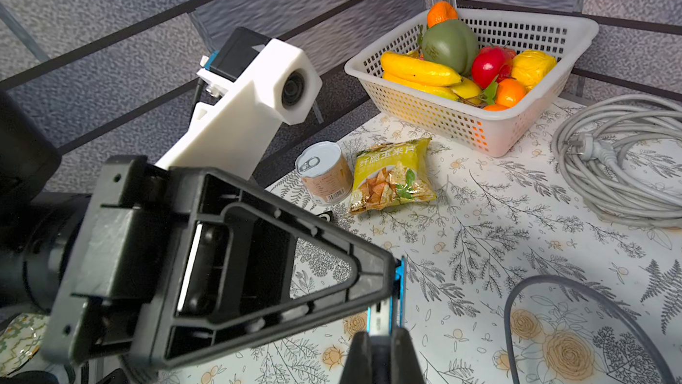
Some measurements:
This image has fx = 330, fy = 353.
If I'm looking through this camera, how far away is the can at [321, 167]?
48.6 cm.

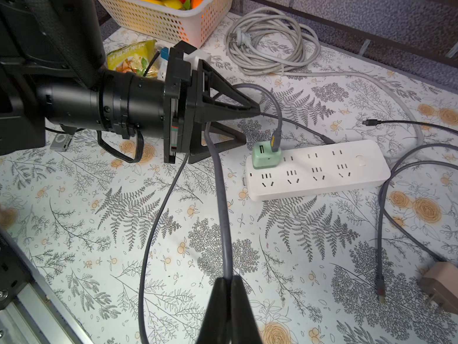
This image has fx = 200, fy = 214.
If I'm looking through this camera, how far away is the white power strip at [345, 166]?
32.8 cm.

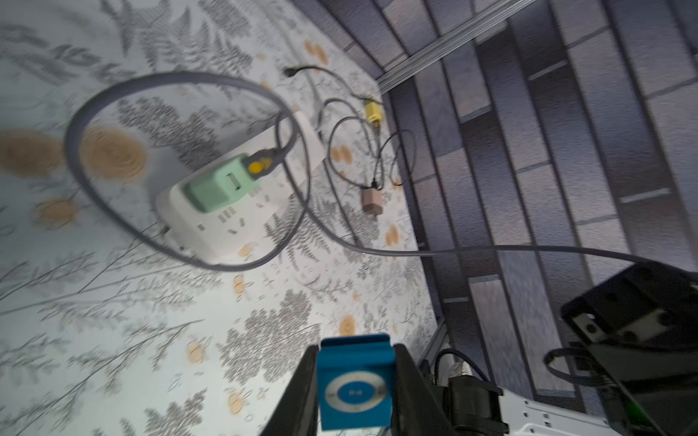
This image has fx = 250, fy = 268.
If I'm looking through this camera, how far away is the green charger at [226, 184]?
17.9 cm.

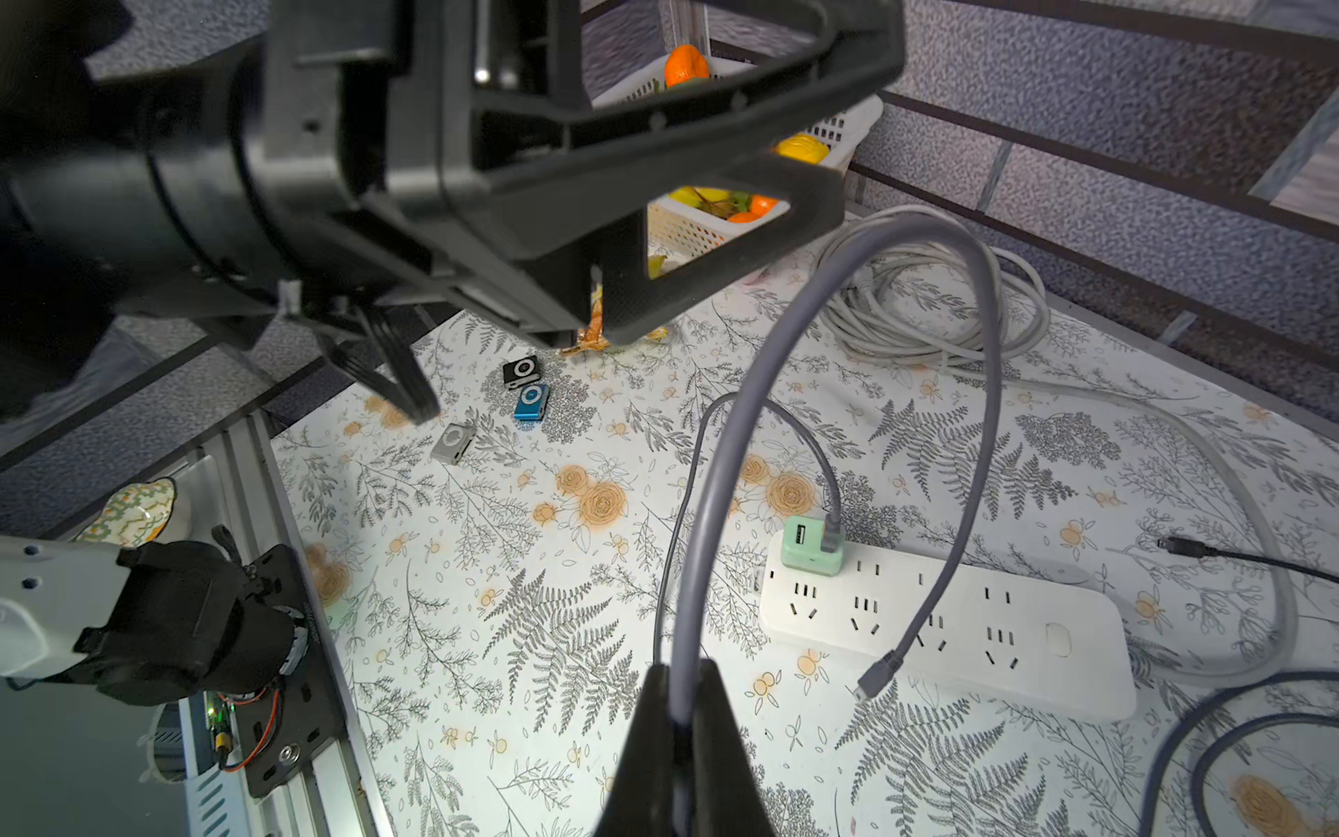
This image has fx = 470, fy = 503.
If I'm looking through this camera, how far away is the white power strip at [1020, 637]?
30.9 cm.

